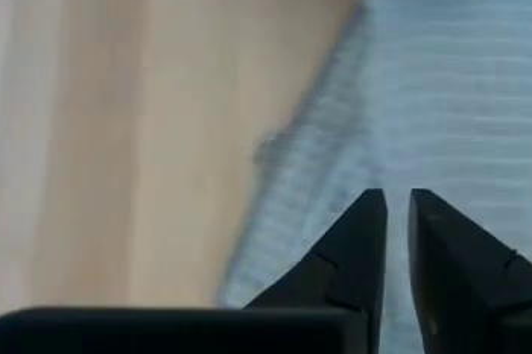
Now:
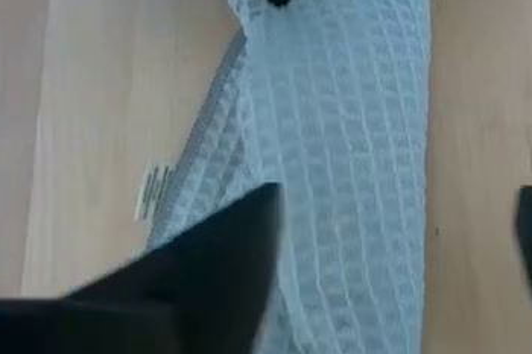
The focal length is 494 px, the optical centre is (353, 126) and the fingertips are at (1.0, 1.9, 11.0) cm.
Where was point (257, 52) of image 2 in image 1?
[385, 26]
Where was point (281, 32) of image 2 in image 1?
[411, 8]
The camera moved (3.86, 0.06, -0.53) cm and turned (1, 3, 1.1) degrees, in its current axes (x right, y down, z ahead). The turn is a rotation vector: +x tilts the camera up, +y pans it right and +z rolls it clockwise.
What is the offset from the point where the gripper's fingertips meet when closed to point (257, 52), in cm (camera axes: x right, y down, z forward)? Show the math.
In image 1: (385, 26)
Lens distortion: small
Corrected for the turn = (385, 26) rotated by (-1, -3, -1.1) degrees = (357, 35)
Shift in x = 357 − 257 = 100 px
Pixels from centre = 357 − 353 = 4 px
Depth = (focal length × move right − pixels from centre × move ahead) ÷ shift = (494 × 3.86 − 4 × (-0.53)) ÷ 100 = (1906.84 − (-2.12)) ÷ 100 = 1908.96 ÷ 100 = 19.1 cm
Right of the camera = (x − centre x) × depth ÷ focal length = (257 − 353) × 19.1 ÷ 494 = -3.7 cm
Down from the camera = (y − centre y) × depth ÷ focal length = (52 − 126) × 19.1 ÷ 494 = -2.9 cm
Offset = (right, down, depth) − fingertips = (-3.7, -2.9, 19.1) − (1.0, 1.9, 11.0) = (-4.7, -4.8, 8.1) cm
Would the fingertips close on that exact spot? no
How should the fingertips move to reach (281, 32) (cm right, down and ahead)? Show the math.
In image 1: (411, 8)
Lens distortion: small
Corrected for the turn = (411, 8) rotated by (-1, -3, -1.1) degrees = (383, 17)
Shift in x = 383 − 281 = 102 px
Pixels from centre = 383 − 353 = 30 px
Depth = (focal length × move right − pixels from centre × move ahead) ÷ shift = (494 × 3.86 − 30 × (-0.53)) ÷ 102 = (1906.84 − (-15.9)) ÷ 102 = 1922.74 ÷ 102 = 18.9 cm
Right of the camera = (x − centre x) × depth ÷ focal length = (281 − 353) × 18.9 ÷ 494 = -2.8 cm
Down from the camera = (y − centre y) × depth ÷ focal length = (32 − 126) × 18.9 ÷ 494 = -3.6 cm
Offset = (right, down, depth) − fingertips = (-2.8, -3.6, 18.9) − (1.0, 1.9, 11.0) = (-3.8, -5.5, 7.9) cm
Would the fingertips close on that exact spot? no
